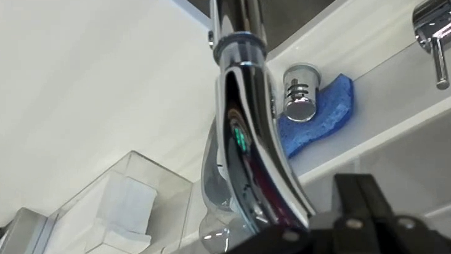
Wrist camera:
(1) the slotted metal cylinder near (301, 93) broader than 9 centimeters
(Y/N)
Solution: N
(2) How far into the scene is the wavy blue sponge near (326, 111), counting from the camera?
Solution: ~0.521 meters
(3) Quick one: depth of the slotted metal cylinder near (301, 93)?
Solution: ~0.519 meters
